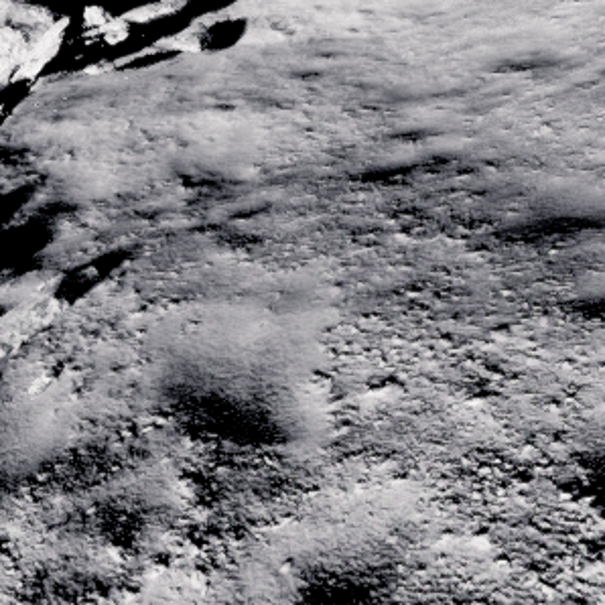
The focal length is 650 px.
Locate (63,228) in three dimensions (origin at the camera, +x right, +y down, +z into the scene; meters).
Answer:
(-2.56, -0.90, 7.84)

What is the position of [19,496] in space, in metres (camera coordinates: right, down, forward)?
(-1.59, 1.07, 4.47)

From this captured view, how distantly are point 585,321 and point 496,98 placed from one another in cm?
445

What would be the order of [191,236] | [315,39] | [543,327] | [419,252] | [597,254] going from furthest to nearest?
[315,39] → [191,236] → [419,252] → [597,254] → [543,327]

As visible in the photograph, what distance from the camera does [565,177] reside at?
4967 millimetres

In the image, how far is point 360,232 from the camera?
5.39 metres

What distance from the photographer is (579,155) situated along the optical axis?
17.0 feet

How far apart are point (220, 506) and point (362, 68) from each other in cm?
747

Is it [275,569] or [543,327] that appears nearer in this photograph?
[275,569]

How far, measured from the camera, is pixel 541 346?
3.46m

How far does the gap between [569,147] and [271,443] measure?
12.0ft

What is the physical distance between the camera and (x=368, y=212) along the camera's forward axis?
5.68m

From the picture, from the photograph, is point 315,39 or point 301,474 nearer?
point 301,474

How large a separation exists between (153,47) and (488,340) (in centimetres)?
1280

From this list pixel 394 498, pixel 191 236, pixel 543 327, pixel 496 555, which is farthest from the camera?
pixel 191 236

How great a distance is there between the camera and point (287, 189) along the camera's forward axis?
6800mm

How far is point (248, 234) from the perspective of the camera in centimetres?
613

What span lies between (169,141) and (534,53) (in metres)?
4.94

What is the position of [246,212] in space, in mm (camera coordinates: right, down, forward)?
(-516, -931, 6622)

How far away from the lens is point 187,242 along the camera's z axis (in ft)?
21.1

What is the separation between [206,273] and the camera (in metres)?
5.72

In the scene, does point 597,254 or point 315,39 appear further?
point 315,39

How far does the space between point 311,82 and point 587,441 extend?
7.68 metres
